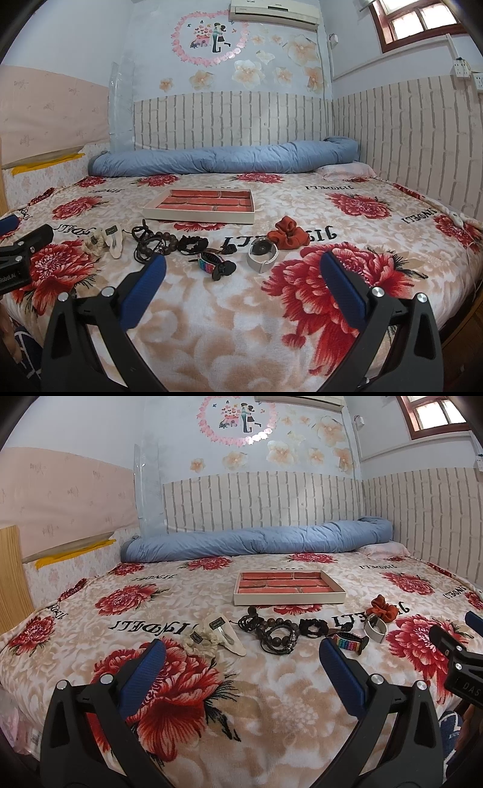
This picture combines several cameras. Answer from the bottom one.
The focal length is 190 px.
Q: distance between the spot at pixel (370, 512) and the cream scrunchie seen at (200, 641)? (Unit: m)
They're about 1.758 meters apart.

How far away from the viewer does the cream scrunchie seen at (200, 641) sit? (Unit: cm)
Roughly 34.8 centimeters from the viewpoint.

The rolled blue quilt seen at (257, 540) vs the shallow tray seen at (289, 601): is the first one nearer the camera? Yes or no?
no

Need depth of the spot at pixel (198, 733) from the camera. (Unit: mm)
Its depth is about 174 millimeters.

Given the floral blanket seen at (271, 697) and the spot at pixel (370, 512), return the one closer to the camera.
The floral blanket seen at (271, 697) sits closer.

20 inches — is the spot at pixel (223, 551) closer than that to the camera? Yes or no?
no

